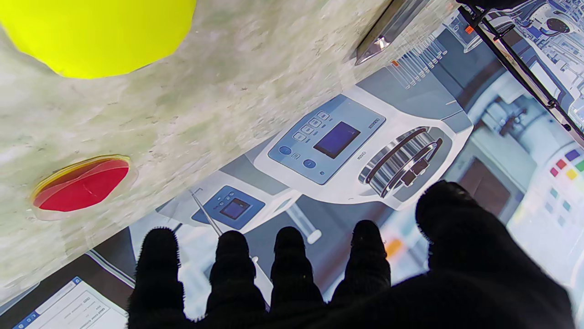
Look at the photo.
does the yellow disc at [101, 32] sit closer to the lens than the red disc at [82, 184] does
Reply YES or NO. YES.
